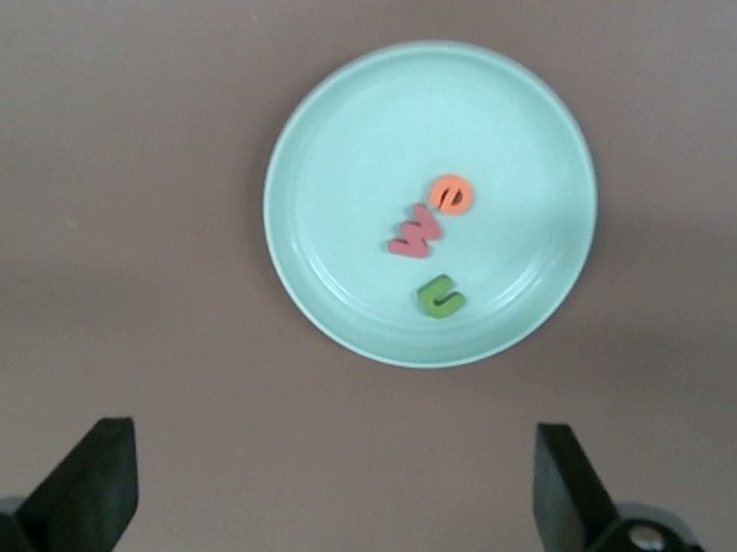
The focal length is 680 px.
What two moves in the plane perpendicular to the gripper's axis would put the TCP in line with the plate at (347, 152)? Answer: Left 0.4 inches, up 2.1 inches
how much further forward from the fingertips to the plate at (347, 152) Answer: Roughly 10.4 inches
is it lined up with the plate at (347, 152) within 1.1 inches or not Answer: No
